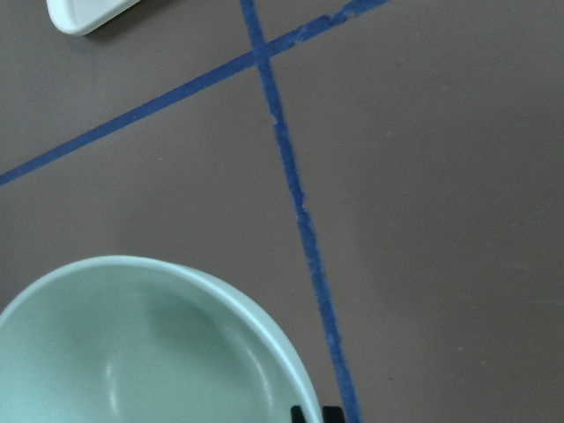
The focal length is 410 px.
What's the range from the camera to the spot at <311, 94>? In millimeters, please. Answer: Approx. 250 millimeters.
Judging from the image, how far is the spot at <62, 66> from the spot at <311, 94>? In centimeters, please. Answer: Approx. 23.1 centimeters.
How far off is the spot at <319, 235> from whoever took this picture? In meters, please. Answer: Approx. 0.249 meters.
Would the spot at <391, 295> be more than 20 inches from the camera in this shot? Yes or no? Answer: No.
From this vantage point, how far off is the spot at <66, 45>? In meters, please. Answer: Approx. 0.342 meters.
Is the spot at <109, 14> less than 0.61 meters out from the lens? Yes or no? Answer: Yes.
